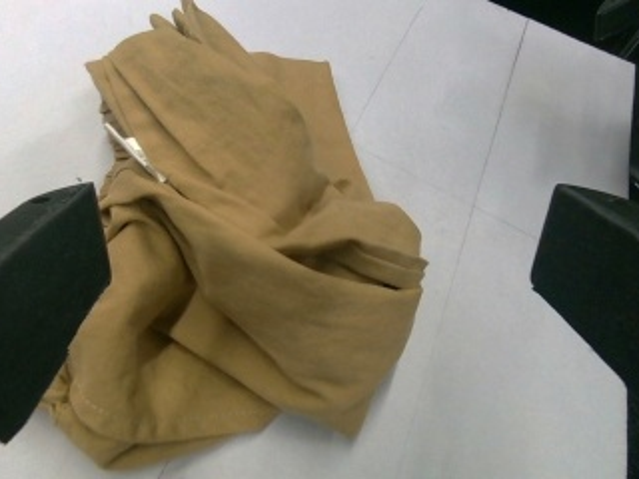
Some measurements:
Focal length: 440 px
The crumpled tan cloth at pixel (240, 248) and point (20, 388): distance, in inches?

3.5

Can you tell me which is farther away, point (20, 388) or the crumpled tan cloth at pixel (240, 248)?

crumpled tan cloth at pixel (240, 248)

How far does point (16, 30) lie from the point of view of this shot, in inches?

10.4

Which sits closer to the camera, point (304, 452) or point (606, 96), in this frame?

point (304, 452)

